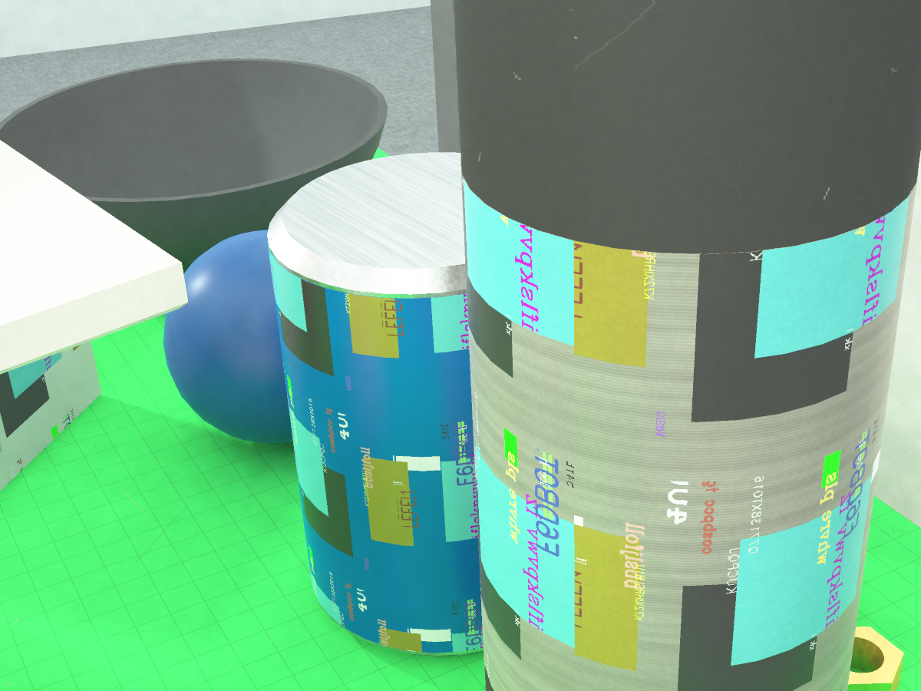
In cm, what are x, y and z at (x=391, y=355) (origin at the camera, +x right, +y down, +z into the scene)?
(-1.5, 0.2, 29.0)

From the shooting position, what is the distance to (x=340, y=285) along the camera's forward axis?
0.937 feet

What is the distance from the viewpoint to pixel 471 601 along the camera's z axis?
12.77 inches

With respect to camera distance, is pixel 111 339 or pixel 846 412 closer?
pixel 846 412

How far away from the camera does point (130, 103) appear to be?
23.35 inches

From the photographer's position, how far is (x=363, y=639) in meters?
0.338

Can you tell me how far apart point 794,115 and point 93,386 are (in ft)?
1.046

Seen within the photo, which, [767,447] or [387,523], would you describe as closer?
[767,447]

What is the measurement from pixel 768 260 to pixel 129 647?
0.220 m

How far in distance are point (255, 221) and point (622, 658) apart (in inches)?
11.31

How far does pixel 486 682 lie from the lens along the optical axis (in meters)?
0.280

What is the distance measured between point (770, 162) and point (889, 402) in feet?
1.772

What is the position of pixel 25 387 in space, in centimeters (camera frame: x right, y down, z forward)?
(-13.5, 1.3, 41.4)

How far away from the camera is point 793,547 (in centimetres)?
22.5

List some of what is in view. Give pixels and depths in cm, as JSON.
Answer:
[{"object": "bowl", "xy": [199, 143], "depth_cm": 60.1}]

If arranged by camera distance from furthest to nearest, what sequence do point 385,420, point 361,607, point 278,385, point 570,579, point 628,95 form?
point 278,385, point 361,607, point 385,420, point 570,579, point 628,95

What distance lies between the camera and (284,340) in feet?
1.027

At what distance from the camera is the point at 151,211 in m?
0.468
